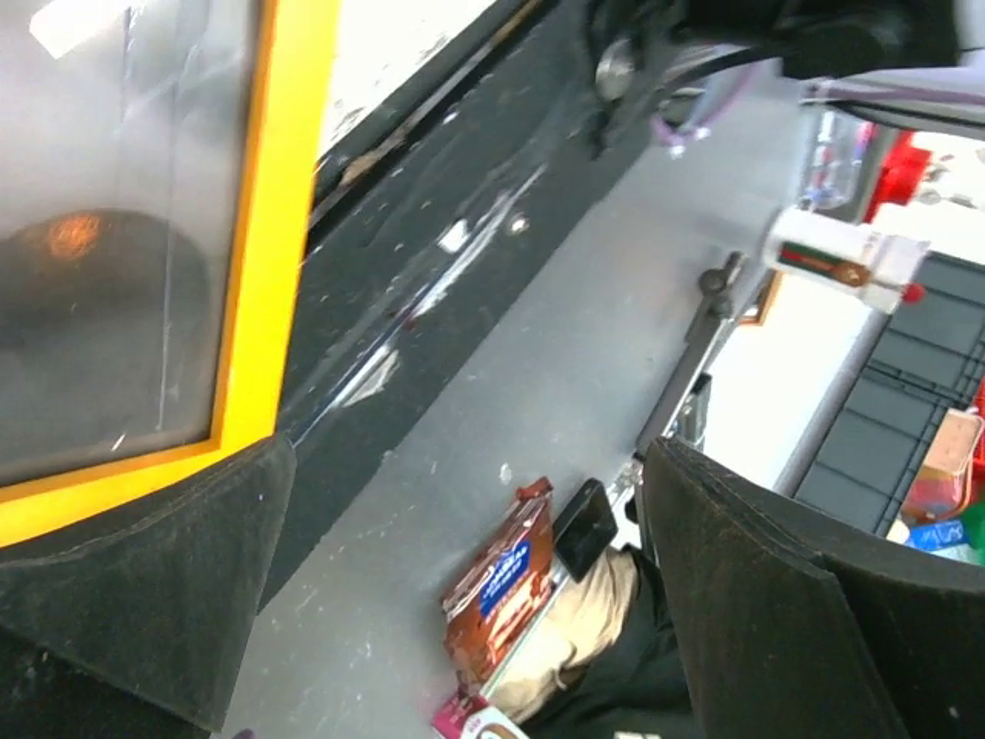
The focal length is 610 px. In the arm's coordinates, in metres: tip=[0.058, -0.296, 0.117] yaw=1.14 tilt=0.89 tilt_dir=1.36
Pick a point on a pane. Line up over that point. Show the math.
Pane: at (125, 108)
Going straight down, the gripper lands at: (247, 311)
Error right in the picture: about -0.010 m
Error up in the picture: about 0.064 m
Picture right, in the arm's axes = (cos(yaw), sin(yaw)) = (cos(1.14), sin(1.14)) = (0.418, 0.909)
Picture up, in the arm's axes = (-sin(yaw), cos(yaw)) = (-0.909, 0.418)
Move = error right * picture right + error up * picture up = -0.010 * (0.418, 0.909) + 0.064 * (-0.909, 0.418) = (-0.062, 0.018) m
New position = tip + move = (0.058, -0.296) + (-0.062, 0.018) = (-0.004, -0.278) m
Length of the move = sqrt((-0.062)^2 + 0.018^2) = 0.065 m
Lined up before moving (within 0.02 m)? 0.065 >= 0.02, so no
